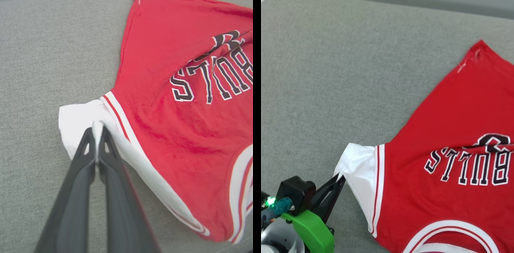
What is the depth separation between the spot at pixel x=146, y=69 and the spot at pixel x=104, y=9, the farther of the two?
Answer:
Approximately 5.6 cm.
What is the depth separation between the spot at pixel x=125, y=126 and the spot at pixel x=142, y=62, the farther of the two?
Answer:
Approximately 4.6 cm.
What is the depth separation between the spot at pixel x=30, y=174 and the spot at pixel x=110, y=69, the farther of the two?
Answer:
Approximately 7.0 cm.
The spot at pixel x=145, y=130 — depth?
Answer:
Estimated at 19.6 cm.
